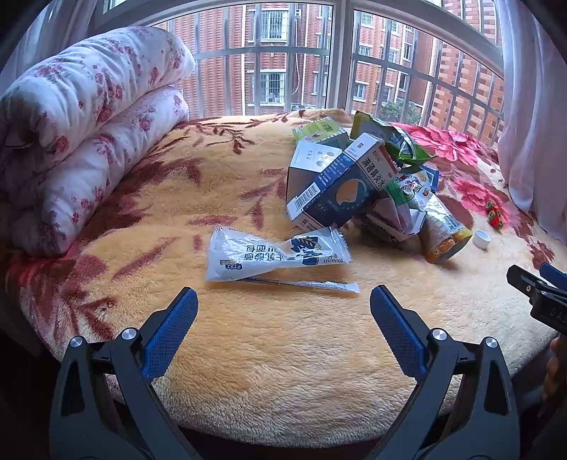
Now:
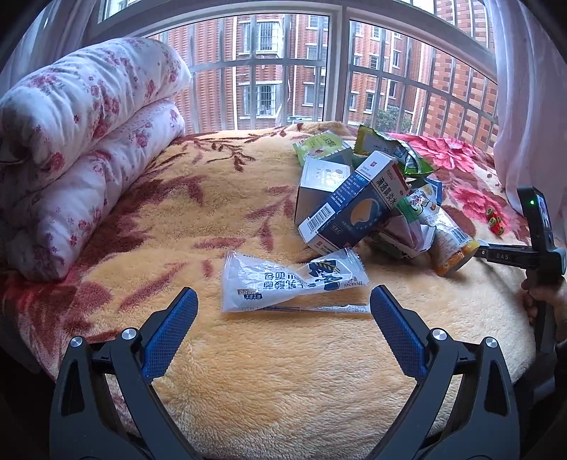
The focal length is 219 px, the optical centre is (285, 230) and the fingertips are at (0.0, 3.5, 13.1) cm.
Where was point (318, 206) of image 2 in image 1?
[305, 185]
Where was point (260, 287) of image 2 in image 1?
[241, 258]
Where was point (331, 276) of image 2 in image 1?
[312, 252]
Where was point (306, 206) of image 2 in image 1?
[295, 185]
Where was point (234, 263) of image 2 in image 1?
[220, 236]
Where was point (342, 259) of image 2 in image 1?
[325, 236]
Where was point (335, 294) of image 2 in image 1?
[315, 271]
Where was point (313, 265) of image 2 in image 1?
[295, 240]
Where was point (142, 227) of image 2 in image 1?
[141, 205]
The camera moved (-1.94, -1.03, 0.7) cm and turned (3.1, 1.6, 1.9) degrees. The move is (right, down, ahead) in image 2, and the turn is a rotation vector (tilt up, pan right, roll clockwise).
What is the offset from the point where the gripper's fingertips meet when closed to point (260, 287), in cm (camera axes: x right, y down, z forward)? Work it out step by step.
Match in image 1: (241, 258)
Lens distortion: small
With the camera's turn undone = (241, 258) rotated by (-3.1, -1.6, -1.9) degrees = (235, 272)
Disparity in x = 235 − 260 = -25 px
Pixels from centre = 235 − 285 = -50 px
Depth = (focal length × move right − pixels from centre × move ahead) ÷ disparity = (219 × (-1.94) − (-50) × 0.7) ÷ (-25) = (-424.86 − (-35)) ÷ (-25) = -389.86 ÷ (-25) = 15.6 cm
Right of the camera = (x − centre x) × depth ÷ focal length = (260 − 285) × 15.6 ÷ 219 = -1.8 cm
Down from the camera = (y − centre y) × depth ÷ focal length = (287 − 230) × 15.6 ÷ 219 = 4.1 cm
Offset = (right, down, depth) − fingertips = (-1.8, 4.1, 15.6) − (0.0, 3.5, 13.1) = (-1.8, 0.6, 2.5) cm
Would closing now pinch that exact spot? no
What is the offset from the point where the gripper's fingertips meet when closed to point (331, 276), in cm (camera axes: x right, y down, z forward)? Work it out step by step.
Match in image 1: (312, 252)
Lens distortion: small
With the camera's turn undone = (312, 252) rotated by (-3.1, -1.6, -1.9) degrees = (307, 263)
Disparity in x = 307 − 331 = -24 px
Pixels from centre = 307 − 285 = 22 px
Depth = (focal length × move right − pixels from centre × move ahead) ÷ disparity = (219 × (-1.94) − 22 × 0.7) ÷ (-24) = (-424.86 − 15.4) ÷ (-24) = -440.26 ÷ (-24) = 18.3 cm
Right of the camera ≈ 3.9 cm
Down from the camera ≈ 4.0 cm
Offset = (right, down, depth) − fingertips = (3.9, 4.0, 18.3) − (0.0, 3.5, 13.1) = (3.9, 0.5, 5.2) cm
Would closing now pinch that exact spot? no
